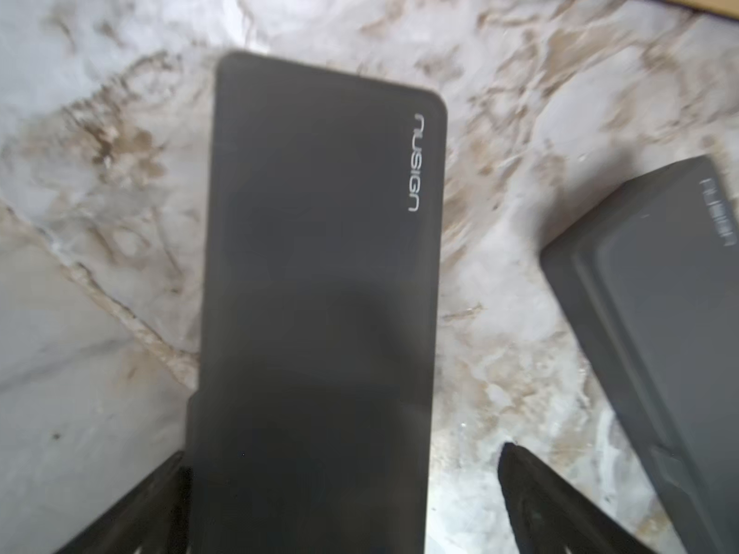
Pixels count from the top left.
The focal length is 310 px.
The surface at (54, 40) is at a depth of 0.09 m.
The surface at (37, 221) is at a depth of 0.09 m.
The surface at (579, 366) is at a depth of 0.14 m.
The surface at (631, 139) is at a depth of 0.15 m.
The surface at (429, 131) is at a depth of 0.10 m.
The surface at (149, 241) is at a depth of 0.10 m.
